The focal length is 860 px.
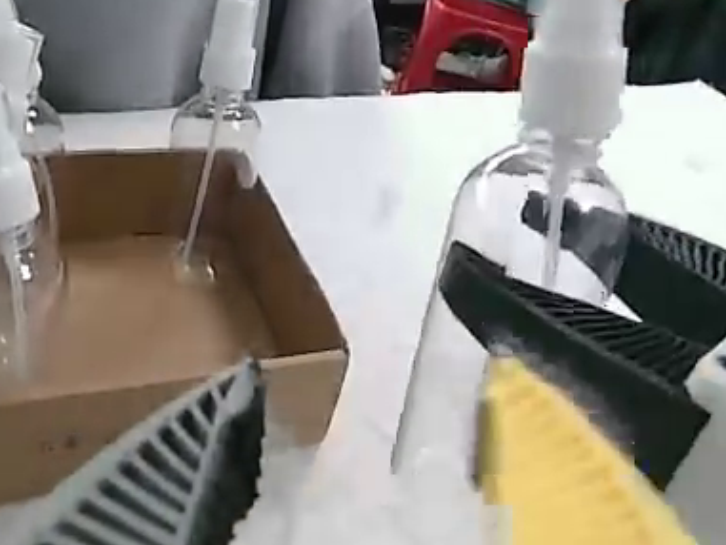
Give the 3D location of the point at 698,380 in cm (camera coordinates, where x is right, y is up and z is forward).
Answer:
(6.0, -1.9, 15.9)

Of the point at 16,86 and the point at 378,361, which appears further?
the point at 378,361

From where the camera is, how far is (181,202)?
43.6 centimetres

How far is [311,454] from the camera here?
0.366 metres

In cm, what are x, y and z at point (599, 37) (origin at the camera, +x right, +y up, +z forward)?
(5.1, 5.1, 18.4)

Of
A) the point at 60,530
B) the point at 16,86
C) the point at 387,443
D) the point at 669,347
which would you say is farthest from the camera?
the point at 387,443

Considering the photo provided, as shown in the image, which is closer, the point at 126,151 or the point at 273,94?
the point at 126,151

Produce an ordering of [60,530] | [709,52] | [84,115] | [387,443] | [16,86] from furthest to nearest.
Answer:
[709,52]
[84,115]
[387,443]
[16,86]
[60,530]

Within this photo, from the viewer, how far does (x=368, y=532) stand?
13.53 inches

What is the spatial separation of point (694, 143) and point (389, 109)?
0.244 meters

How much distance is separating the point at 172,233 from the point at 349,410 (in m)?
0.139

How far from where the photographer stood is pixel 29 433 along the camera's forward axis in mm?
296

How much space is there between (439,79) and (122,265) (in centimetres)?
141.8

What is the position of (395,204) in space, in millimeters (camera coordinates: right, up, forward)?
(20, 41, 518)

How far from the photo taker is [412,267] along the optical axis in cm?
47.4

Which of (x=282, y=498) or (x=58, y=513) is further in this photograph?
(x=282, y=498)

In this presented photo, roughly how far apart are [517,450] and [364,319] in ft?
1.078

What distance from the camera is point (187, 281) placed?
0.427 metres

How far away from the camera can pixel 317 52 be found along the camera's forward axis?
59.9 cm

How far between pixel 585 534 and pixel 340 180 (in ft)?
1.457

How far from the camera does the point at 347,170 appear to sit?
53.6 centimetres

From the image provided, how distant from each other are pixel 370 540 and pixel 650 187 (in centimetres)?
36.2

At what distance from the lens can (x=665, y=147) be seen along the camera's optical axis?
0.652 m
